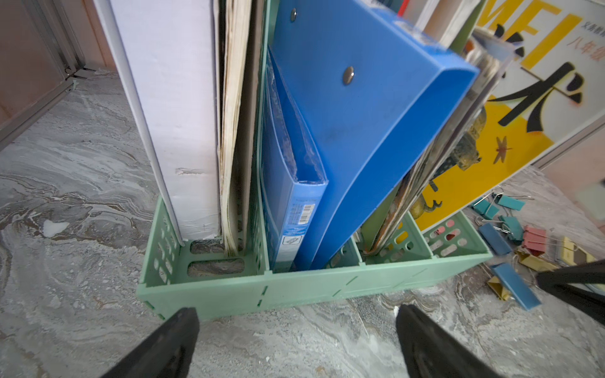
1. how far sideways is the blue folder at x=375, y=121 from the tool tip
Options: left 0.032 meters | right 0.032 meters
right 0.032 meters
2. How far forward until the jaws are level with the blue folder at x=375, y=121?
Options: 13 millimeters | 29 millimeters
29 millimeters
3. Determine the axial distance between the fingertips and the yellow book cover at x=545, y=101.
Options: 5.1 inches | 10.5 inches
5.1 inches
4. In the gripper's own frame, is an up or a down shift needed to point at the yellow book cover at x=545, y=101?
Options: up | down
up
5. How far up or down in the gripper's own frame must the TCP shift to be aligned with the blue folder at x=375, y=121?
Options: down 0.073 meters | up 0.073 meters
up 0.073 meters
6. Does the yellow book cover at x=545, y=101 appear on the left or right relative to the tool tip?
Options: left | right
right
